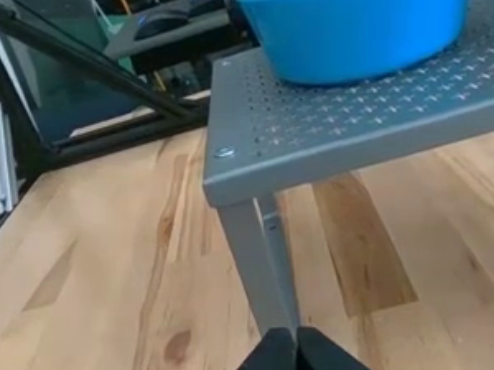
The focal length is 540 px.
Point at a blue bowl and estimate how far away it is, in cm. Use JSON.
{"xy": [344, 32], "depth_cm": 22.0}
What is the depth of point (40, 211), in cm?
64.3
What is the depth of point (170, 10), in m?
1.145
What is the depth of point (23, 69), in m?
0.800
